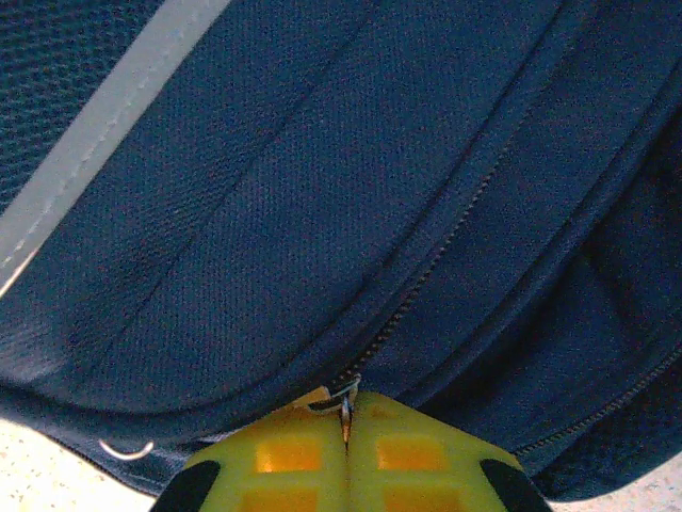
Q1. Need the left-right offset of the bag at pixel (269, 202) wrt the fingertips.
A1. 14mm left

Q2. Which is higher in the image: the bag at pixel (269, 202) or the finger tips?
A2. the bag at pixel (269, 202)

